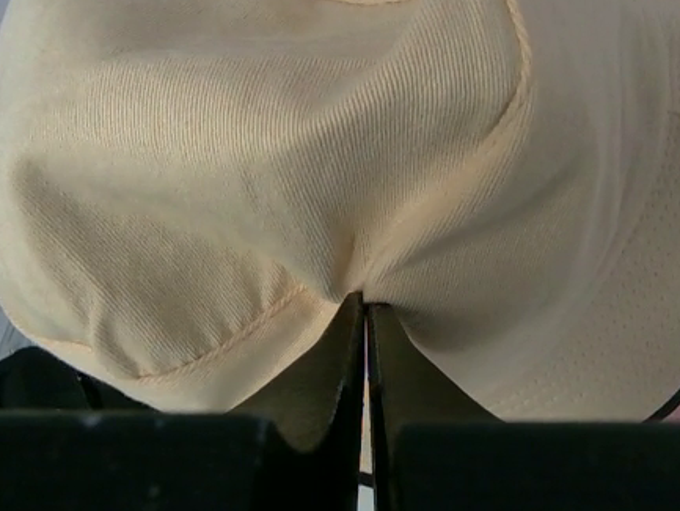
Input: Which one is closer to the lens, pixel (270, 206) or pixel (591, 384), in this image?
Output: pixel (270, 206)
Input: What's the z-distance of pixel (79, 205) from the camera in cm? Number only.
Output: 13.9
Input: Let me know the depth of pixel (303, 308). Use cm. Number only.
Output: 14.4
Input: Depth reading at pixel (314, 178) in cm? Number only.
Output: 11.9
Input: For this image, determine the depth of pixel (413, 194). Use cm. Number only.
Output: 12.4
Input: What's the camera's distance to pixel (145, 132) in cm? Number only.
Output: 12.7
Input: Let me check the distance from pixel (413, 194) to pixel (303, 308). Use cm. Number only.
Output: 3.9
